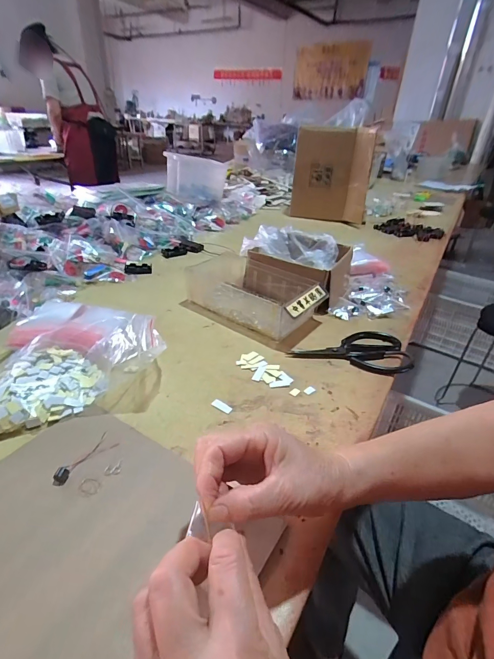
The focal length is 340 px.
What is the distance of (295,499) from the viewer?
239mm

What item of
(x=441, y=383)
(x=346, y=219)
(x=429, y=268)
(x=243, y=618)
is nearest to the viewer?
(x=243, y=618)

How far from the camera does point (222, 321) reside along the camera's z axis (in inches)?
24.12

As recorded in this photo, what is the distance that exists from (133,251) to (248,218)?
51.8cm

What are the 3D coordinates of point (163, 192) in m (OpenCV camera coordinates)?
(-0.265, -0.435, 1.090)

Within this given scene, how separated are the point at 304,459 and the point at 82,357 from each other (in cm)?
35.8

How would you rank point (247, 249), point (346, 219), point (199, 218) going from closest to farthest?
point (247, 249) → point (199, 218) → point (346, 219)

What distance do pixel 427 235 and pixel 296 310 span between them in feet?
2.668

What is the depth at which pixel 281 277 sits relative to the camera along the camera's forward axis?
656 mm

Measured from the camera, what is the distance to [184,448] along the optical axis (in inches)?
14.92

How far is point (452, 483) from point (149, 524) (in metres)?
0.277

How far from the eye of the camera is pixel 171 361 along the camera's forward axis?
506 mm

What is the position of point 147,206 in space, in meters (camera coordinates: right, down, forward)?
(-0.286, -0.352, 0.989)

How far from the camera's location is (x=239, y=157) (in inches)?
74.23

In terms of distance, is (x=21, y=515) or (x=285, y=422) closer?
(x=21, y=515)

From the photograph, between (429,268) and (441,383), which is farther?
(441,383)

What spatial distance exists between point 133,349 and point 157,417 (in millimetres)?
87

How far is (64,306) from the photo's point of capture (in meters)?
0.582

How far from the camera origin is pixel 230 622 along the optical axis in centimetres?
16.6

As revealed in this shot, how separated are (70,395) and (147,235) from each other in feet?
1.850

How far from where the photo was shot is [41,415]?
1.315 feet

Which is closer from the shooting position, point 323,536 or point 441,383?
point 323,536

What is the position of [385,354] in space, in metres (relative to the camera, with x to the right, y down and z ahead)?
(0.217, 0.039, 0.537)
